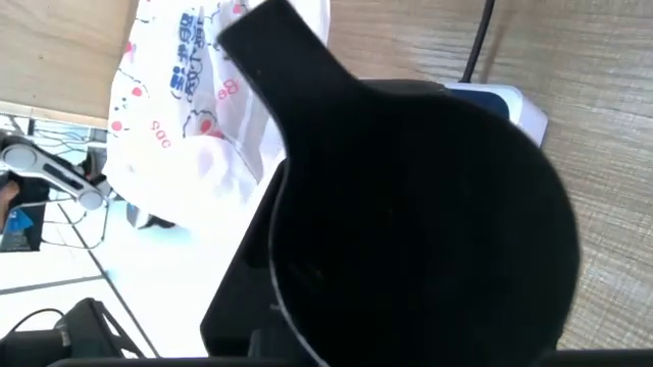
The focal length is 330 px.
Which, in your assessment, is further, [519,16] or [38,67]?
[38,67]

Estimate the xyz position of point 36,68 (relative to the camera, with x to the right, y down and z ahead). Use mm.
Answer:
(-472, -185, 538)

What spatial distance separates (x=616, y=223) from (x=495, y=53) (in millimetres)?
117

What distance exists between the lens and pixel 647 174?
158 millimetres

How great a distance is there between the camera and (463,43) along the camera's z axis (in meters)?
0.22

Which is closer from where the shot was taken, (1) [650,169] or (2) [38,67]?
(1) [650,169]

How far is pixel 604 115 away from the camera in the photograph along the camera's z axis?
17.1cm

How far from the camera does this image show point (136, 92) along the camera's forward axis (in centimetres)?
36.8

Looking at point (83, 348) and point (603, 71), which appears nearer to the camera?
point (603, 71)

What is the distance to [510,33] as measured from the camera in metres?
0.20

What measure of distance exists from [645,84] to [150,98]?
421 millimetres

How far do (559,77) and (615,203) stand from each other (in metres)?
0.07

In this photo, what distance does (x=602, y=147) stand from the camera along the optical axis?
17.0cm

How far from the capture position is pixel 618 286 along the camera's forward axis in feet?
0.53

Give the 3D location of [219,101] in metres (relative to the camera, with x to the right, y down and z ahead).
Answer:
(-0.114, -0.088, 0.361)

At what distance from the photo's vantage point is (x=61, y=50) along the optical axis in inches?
21.69

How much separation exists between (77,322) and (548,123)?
59.9 cm

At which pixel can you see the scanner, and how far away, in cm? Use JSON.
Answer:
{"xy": [516, 103], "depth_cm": 14.0}
